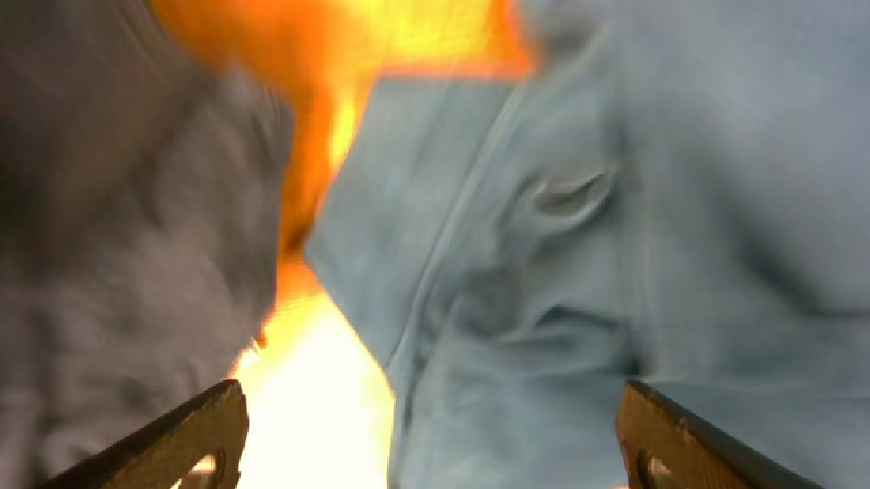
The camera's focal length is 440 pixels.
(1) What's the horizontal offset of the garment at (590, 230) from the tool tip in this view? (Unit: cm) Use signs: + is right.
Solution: +8.1
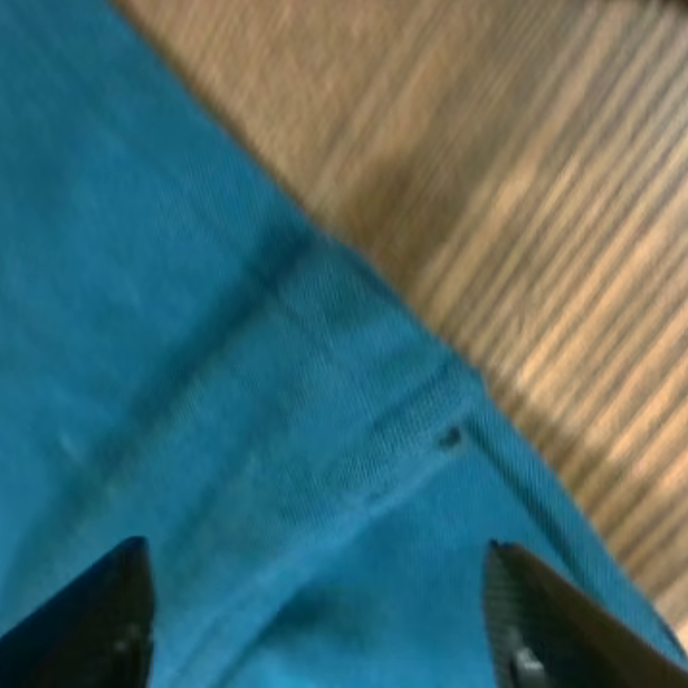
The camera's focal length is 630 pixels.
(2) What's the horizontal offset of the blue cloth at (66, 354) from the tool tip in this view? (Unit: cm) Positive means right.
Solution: -7.5
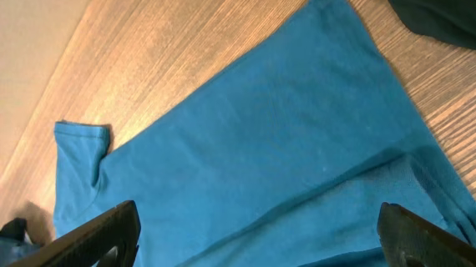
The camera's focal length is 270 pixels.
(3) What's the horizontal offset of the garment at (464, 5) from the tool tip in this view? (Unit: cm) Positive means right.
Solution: +15.7
